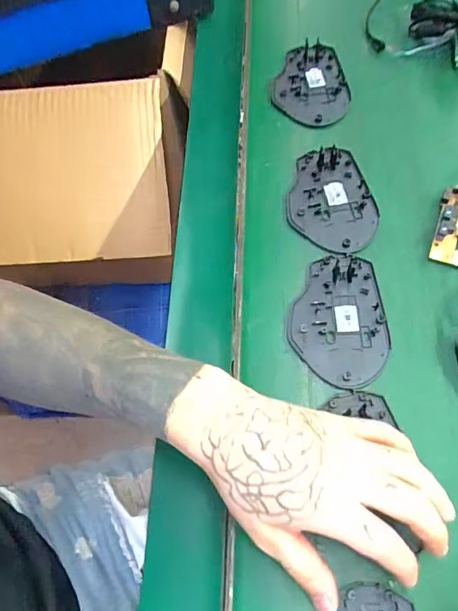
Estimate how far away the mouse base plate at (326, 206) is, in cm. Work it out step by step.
Endpoints: (333, 145), (333, 253)
True size ≈ 9.4 cm
Size in pixels = 253 - 145 = 108 px
Focal length ≈ 460 px
Depth = focal length · true size / size in pixels = 460 · 9.4 / 108 = 40.0 cm
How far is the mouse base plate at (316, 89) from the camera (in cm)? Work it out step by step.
Endpoints: (307, 40), (307, 127)
True size ≈ 8.8 cm
Size in pixels = 127 - 40 = 87 px
Depth = focal length · true size / size in pixels = 460 · 8.8 / 87 = 46.5 cm
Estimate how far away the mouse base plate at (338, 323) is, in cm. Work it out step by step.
Endpoints: (340, 255), (340, 390)
True size ≈ 10.4 cm
Size in pixels = 390 - 255 = 135 px
Depth = focal length · true size / size in pixels = 460 · 10.4 / 135 = 35.4 cm
